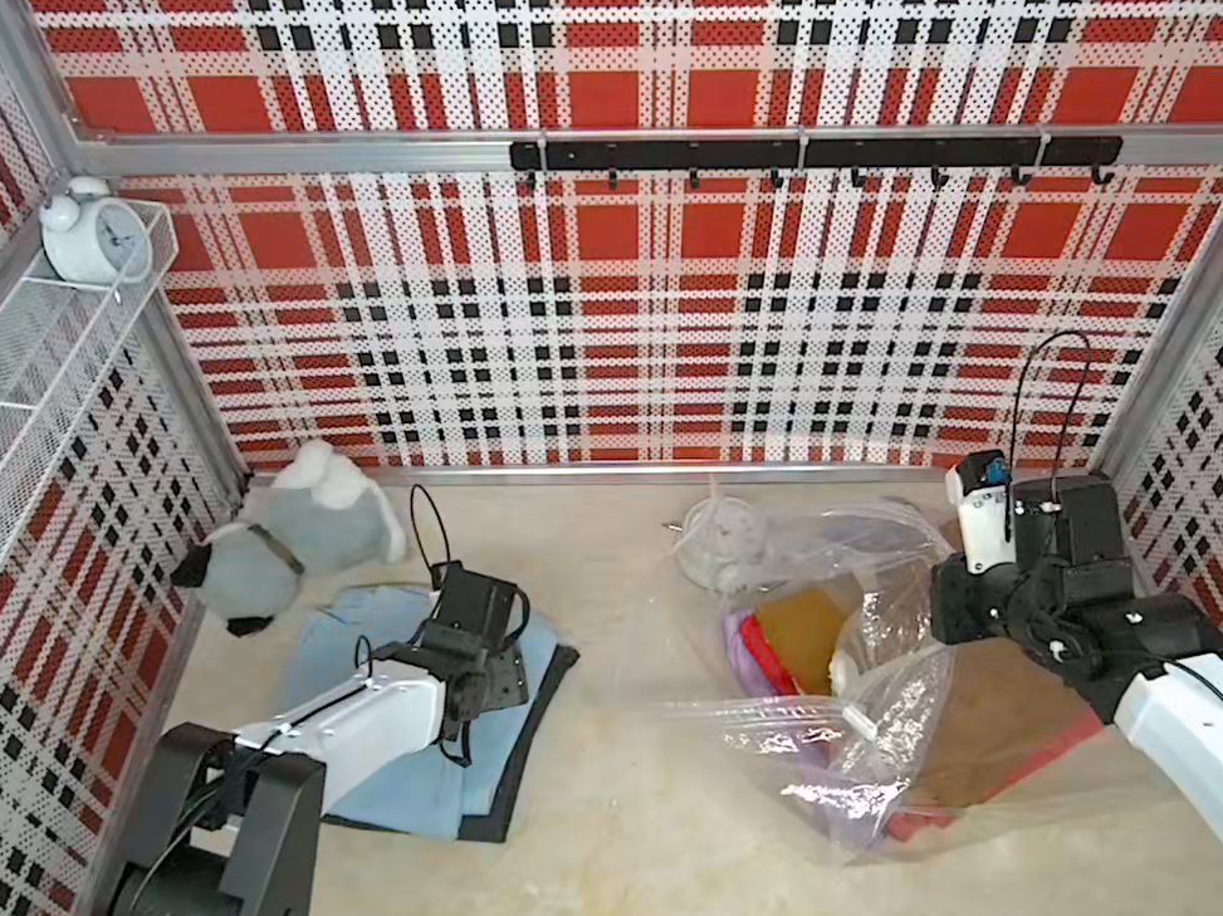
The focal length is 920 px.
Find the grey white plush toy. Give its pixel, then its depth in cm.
(324, 509), 107.8 cm
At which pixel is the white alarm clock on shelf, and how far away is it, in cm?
(91, 236), 81.1 cm
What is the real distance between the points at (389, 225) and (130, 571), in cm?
48.5
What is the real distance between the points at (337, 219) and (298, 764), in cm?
70.2
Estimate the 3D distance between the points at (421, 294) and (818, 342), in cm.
48.8
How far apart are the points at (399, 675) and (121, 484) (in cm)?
56.9
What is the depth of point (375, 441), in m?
1.25
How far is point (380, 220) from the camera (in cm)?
99.6
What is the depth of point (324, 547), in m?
1.07
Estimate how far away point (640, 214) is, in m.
1.00
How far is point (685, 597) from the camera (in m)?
1.12
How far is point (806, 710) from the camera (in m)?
0.76
